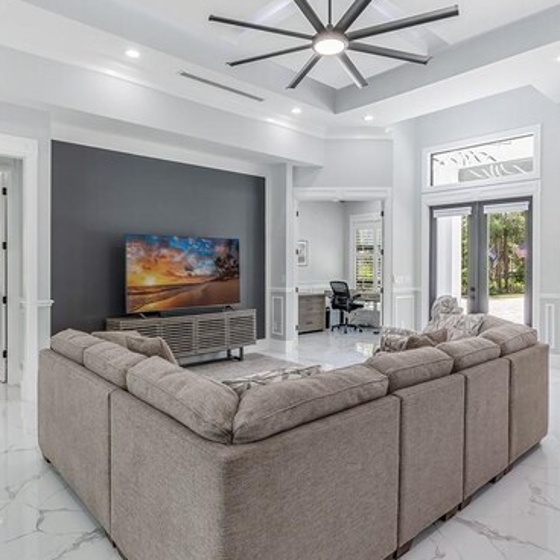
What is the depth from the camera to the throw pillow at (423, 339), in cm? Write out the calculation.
Opposite edges: (404, 345), (448, 336)
Actual size parallel to the image plane ≈ 28.1 cm
Apparent size = √((448 - 404)² + (345 - 336)²) = 45 px
Focal length ≈ 460 px
Depth = focal length × actual size / apparent size = 460 × 28.1 / 45 = 287.2 cm
